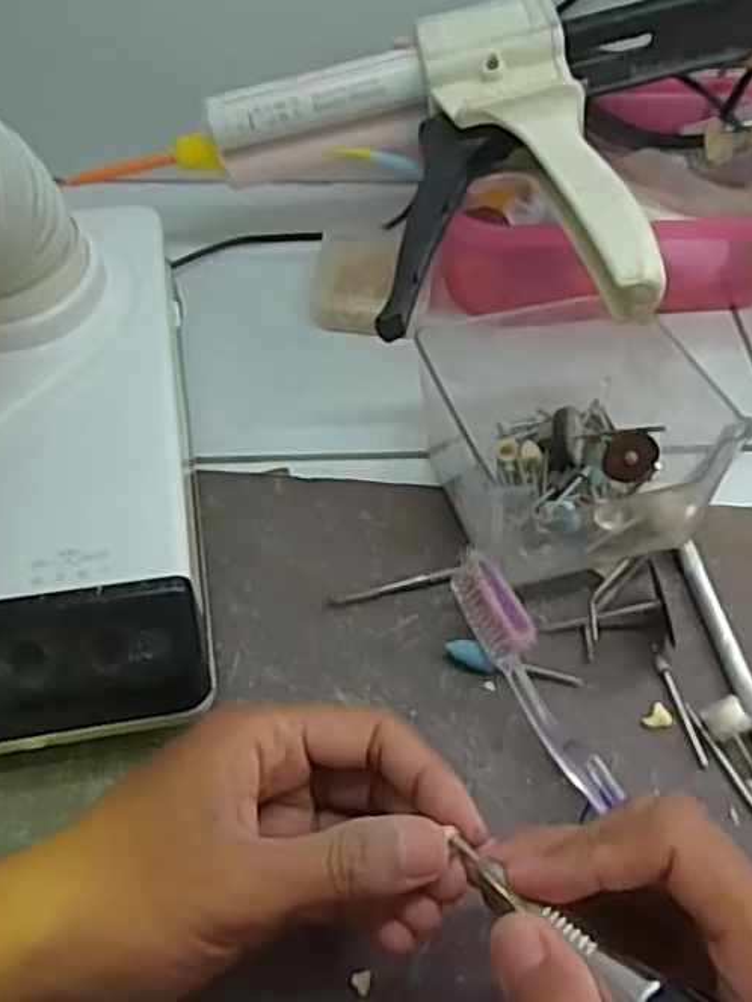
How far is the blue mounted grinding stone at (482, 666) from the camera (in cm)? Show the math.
Opposite edges: (447, 641), (581, 687)
True span ≈ 5.2 cm
Span in pixels = √((581 - 447)² + (687 - 641)²) = 142 px
Focal length ≈ 890 px
Distance = focal length × true span / span in pixels = 890 × 5.2 / 142 = 32.6 cm
